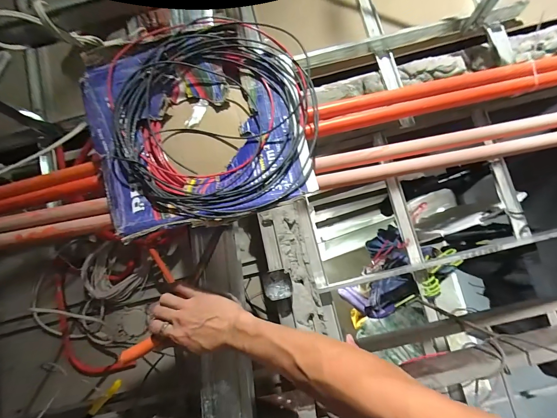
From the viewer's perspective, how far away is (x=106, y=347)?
47.60 inches

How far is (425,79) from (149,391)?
4.556 ft

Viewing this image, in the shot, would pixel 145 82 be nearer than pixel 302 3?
Yes

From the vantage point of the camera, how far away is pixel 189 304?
1.433ft

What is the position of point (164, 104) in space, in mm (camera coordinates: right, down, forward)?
(-198, -181, 491)

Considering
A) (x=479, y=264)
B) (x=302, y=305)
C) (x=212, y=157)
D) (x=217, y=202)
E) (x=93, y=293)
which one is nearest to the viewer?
(x=217, y=202)

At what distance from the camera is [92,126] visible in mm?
452

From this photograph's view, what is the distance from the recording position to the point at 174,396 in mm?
867

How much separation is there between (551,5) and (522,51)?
294 millimetres

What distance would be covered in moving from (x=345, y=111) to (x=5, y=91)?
1.317m

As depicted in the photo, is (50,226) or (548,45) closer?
(50,226)

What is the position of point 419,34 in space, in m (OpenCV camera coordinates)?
(0.502, -0.622, 1.008)

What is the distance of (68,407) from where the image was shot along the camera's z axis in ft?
3.906

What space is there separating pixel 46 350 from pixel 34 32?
4.241 feet

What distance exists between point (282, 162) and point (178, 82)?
0.244m

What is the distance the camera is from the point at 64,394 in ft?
3.876

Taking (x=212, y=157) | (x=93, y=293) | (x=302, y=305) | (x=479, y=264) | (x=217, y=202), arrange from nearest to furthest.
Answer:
(x=217, y=202), (x=212, y=157), (x=302, y=305), (x=93, y=293), (x=479, y=264)

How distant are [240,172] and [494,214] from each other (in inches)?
50.27

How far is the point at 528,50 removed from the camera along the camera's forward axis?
103.4 centimetres

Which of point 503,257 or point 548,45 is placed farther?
point 503,257

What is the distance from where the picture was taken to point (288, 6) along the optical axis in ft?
3.561

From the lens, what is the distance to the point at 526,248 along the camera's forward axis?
3.621 ft

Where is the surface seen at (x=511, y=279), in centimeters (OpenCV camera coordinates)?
(98.8, 29.9, 120.2)
